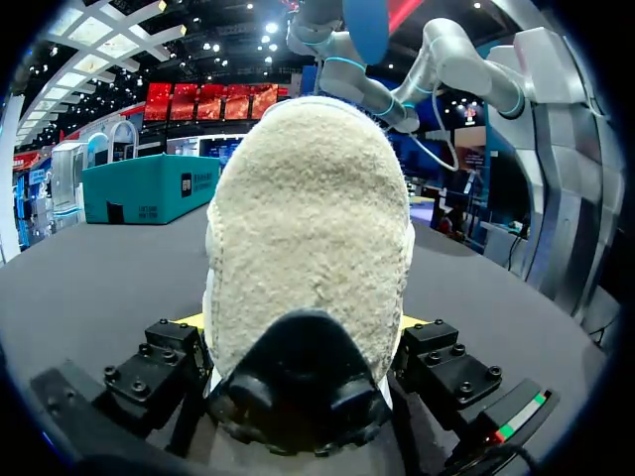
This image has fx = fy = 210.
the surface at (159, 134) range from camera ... 403.1cm.
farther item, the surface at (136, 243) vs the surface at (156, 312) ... The surface at (136, 243).
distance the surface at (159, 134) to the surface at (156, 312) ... 623.8cm.
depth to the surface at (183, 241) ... 27.4cm.
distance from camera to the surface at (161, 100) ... 362.0cm.
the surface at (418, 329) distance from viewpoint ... 7.0cm.
